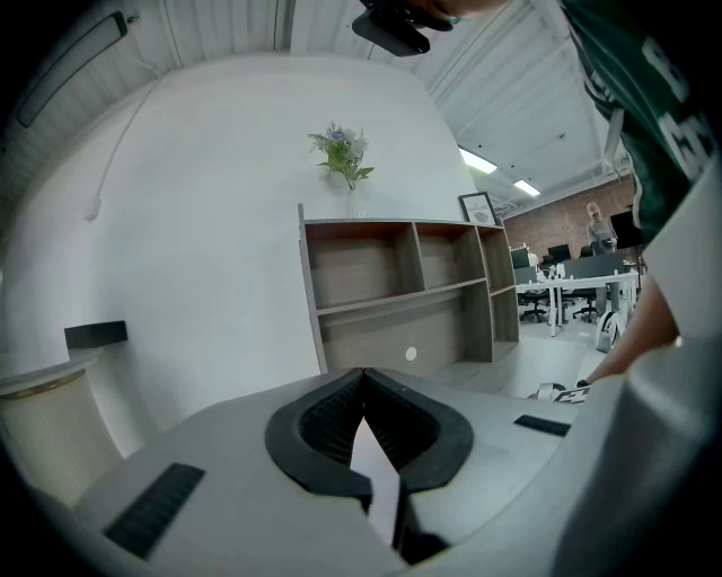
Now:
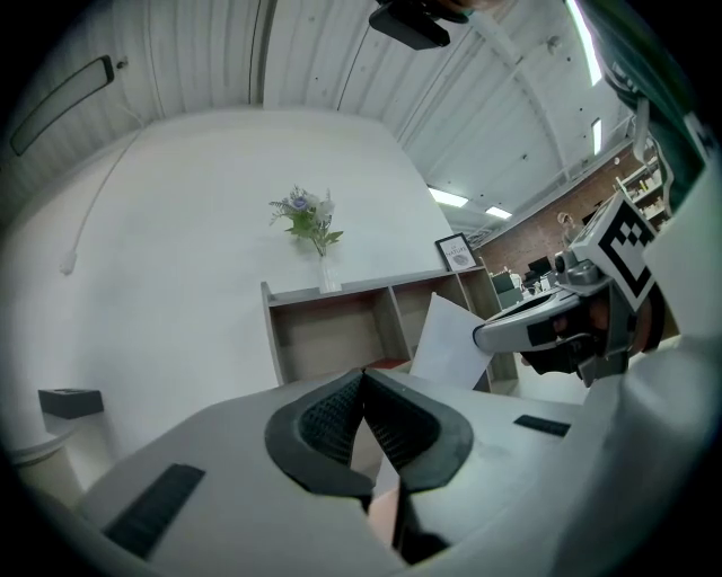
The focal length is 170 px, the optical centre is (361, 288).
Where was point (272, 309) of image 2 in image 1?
[307, 228]
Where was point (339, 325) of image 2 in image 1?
[362, 256]
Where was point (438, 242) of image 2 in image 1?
[461, 197]
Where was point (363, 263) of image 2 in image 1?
[389, 204]
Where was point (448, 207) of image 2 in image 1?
[476, 172]
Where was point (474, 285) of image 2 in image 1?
[490, 244]
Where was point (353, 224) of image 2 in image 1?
[383, 168]
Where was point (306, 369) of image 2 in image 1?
[331, 293]
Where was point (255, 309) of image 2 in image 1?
[289, 231]
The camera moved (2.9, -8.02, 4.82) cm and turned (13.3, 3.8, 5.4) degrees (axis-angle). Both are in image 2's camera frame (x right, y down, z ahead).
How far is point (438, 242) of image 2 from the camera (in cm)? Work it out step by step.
In image 1: (461, 197)
Lens distortion: too large to triangulate
Estimated depth ≈ 73.0 cm
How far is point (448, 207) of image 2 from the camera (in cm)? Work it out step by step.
In image 1: (476, 172)
Lens distortion: too large to triangulate
Estimated depth ≈ 268.6 cm
